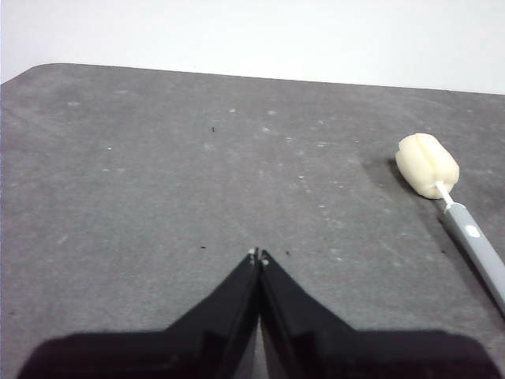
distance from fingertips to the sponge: 32cm.
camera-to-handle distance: 31cm.
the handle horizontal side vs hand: Right.
